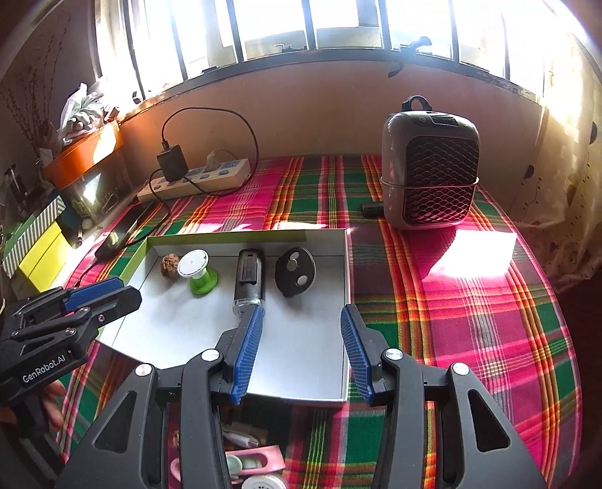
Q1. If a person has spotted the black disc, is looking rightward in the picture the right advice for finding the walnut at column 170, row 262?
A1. no

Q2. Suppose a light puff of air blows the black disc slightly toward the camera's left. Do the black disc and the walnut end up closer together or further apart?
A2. closer together

